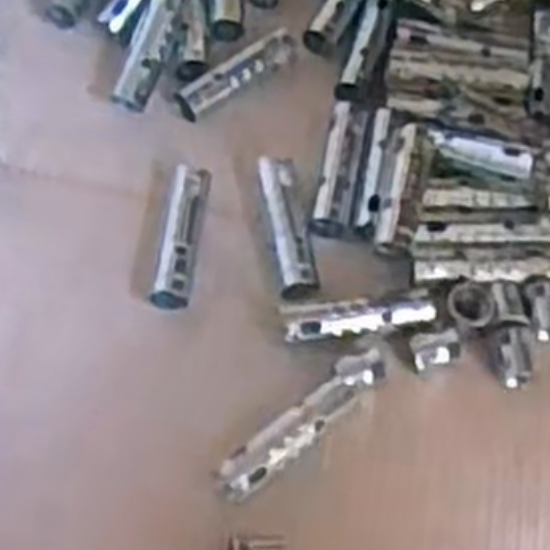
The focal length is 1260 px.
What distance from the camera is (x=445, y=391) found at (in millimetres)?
313

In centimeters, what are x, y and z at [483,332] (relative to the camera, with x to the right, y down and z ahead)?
(5.2, 1.4, 31.6)

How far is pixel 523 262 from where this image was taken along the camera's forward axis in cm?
32.3

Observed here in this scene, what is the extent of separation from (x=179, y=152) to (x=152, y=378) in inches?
2.65

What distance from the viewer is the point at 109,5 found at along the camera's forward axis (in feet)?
1.161

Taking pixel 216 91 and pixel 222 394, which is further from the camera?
pixel 216 91

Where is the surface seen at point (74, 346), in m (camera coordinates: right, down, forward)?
(-0.050, 0.018, 0.314)

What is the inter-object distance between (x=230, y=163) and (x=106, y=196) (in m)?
0.035

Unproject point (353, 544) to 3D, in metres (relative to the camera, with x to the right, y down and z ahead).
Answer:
(0.018, 0.061, 0.294)

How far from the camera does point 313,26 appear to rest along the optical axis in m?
0.360

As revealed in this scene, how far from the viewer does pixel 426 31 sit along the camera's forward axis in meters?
0.357

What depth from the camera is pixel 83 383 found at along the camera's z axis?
1.016 feet

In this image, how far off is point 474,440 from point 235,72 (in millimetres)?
119

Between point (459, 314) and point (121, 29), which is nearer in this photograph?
point (459, 314)

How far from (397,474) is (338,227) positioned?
0.066 meters

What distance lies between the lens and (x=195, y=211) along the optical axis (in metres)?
0.324

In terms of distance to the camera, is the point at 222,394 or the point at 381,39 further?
the point at 381,39

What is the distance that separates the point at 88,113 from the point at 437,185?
0.098 meters

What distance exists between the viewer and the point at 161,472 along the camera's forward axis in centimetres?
30.0

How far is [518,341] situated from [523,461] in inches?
1.14

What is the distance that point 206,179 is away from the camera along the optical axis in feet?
1.092
